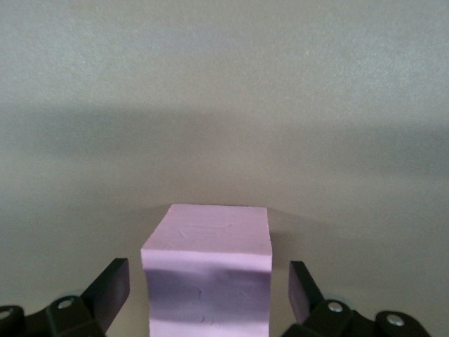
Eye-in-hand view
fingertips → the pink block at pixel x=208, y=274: 4.0 cm.
